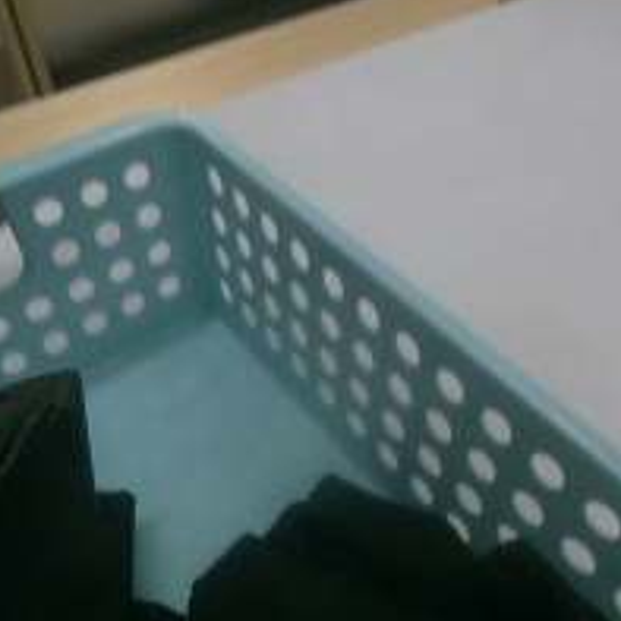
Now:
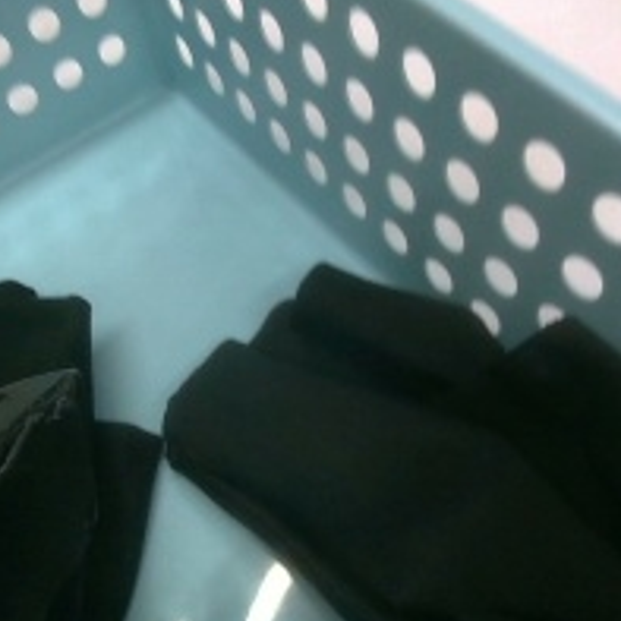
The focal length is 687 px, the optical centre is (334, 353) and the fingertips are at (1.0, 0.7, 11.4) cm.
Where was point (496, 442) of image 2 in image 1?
out of view
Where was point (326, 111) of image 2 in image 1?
[337, 357]
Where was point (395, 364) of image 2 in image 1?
[384, 566]
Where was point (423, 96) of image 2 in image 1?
[411, 363]
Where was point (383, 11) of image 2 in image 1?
[382, 304]
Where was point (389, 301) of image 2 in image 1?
[381, 509]
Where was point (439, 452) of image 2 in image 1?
out of view
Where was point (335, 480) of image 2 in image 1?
out of view
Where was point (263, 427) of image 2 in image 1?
[274, 615]
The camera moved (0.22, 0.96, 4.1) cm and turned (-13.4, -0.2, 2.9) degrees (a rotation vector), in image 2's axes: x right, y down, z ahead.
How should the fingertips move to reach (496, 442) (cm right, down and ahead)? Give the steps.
Same point in image 1: out of view, so can't triangulate
Depth by eye ~ 13.6 cm
Right of the camera = (x - centre x) * depth / focal length = (496 - 334) * 13.6 / 687 = 3.2 cm
Down from the camera = (y - centre y) * depth / focal length = (442 - 353) * 13.6 / 687 = 1.8 cm
Offset = (right, down, depth) - fingertips = (3.2, 1.8, 13.6) - (1.0, 0.7, 11.4) = (2.2, 1.1, 2.2) cm
Would the fingertips close on that exact spot? no
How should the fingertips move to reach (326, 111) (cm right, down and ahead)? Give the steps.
Same point in image 1: (337, 357)
Lens distortion: small
Corrected for the turn = (337, 357) rotated by (13.4, 0.2, -2.9) degrees = (336, 193)
Parallax in y = 193 - 111 = 82 px
Pixels from centre = 193 - 353 = -160 px
Depth = (focal length * move down - pixels from centre * move ahead) / parallax = (687 * 0.96 - (-160) * 4.1) / 82 = (659.52 - (-656)) / 82 = 1315.52 / 82 = 16.0 cm
Right of the camera = (x - centre x) * depth / focal length = (326 - 334) * 16.0 / 687 = -0.2 cm
Down from the camera = (y - centre y) * depth / focal length = (111 - 353) * 16.0 / 687 = -5.6 cm
Offset = (right, down, depth) - fingertips = (-0.2, -5.6, 16.0) - (1.0, 0.7, 11.4) = (-1.2, -6.3, 4.6) cm
Would the fingertips close on that exact spot? no
